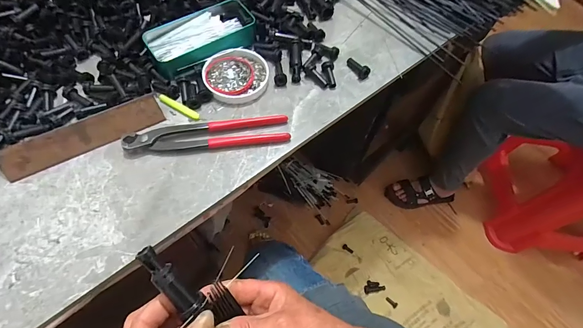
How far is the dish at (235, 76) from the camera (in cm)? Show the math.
Edge pixels: (201, 76), (269, 76)
Real span across the view ≈ 9.4 cm
Span in pixels = 269 - 201 = 68 px
Focal length ≈ 320 px
Depth = focal length × real span / span in pixels = 320 × 9.4 / 68 = 44.2 cm
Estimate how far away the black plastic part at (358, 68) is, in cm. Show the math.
Edge pixels: (346, 61), (369, 74)
Real span across the view ≈ 3.8 cm
Span in pixels = √((369 - 346)² + (74 - 61)²) = 26 px
Depth = focal length × real span / span in pixels = 320 × 3.8 / 26 = 46.8 cm
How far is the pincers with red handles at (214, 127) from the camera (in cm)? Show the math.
Edge pixels: (121, 143), (286, 115)
Real span across the view ≈ 20.7 cm
Span in pixels = √((286 - 121)² + (143 - 115)²) = 167 px
Depth = focal length × real span / span in pixels = 320 × 20.7 / 167 = 39.7 cm
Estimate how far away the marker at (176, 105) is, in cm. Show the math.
Edge pixels: (157, 95), (200, 119)
Real span across the view ≈ 6.4 cm
Span in pixels = √((200 - 157)² + (119 - 95)²) = 49 px
Depth = focal length × real span / span in pixels = 320 × 6.4 / 49 = 41.8 cm
